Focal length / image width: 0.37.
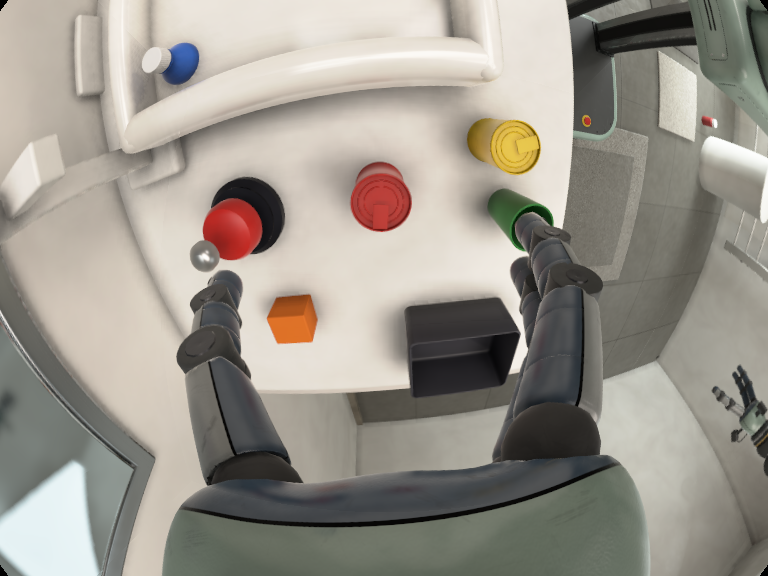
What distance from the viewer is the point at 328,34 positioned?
0.592 ft

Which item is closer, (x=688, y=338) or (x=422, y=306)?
(x=422, y=306)

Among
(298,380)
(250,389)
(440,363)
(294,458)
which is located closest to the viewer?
(250,389)

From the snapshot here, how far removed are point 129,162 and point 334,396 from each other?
62.66 inches

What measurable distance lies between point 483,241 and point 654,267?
7.261 ft

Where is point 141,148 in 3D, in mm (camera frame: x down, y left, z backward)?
(-140, 243, -188)

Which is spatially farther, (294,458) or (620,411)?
(620,411)

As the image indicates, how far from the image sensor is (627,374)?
7.027 feet

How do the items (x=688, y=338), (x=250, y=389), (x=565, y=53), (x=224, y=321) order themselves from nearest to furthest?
(x=250, y=389)
(x=224, y=321)
(x=565, y=53)
(x=688, y=338)

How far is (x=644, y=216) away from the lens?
1.251 metres

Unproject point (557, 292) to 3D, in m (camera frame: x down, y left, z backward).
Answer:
(0.001, -0.046, -0.066)

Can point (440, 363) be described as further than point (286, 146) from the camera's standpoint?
Yes

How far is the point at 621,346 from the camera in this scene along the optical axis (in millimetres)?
1917

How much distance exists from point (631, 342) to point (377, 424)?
2.449m

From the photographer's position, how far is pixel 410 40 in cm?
15.6

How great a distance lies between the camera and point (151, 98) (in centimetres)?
18.1

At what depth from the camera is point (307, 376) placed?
1.614ft

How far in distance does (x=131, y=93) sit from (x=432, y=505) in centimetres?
35.3

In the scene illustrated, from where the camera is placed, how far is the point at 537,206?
10.63 inches

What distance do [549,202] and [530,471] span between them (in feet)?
1.252

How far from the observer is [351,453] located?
182.6 centimetres

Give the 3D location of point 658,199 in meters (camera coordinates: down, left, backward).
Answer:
(-0.576, -1.787, -1.178)

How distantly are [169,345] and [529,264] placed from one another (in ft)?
1.737
